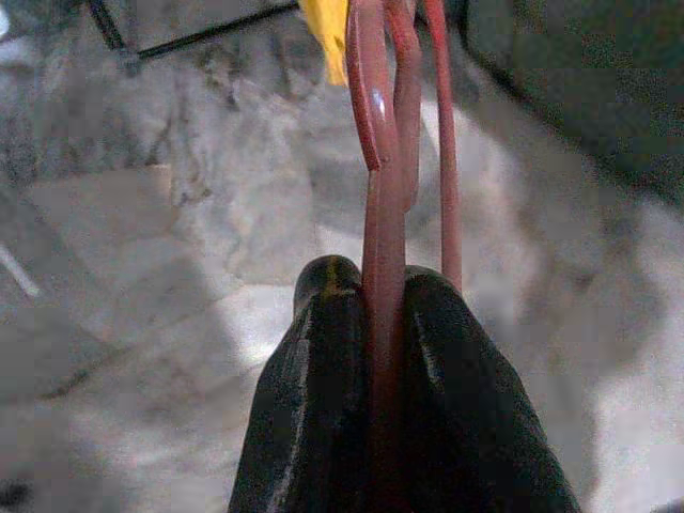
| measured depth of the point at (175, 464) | 25.5 inches. |
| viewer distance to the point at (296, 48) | 46.2 inches. |
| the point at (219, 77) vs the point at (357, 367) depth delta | 41.3 inches. |
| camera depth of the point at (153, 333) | 30.0 inches. |
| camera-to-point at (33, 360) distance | 29.7 inches. |
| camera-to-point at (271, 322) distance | 30.1 inches. |
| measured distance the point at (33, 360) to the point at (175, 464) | 13.2 inches. |
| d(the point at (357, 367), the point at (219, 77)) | 47.1 inches. |
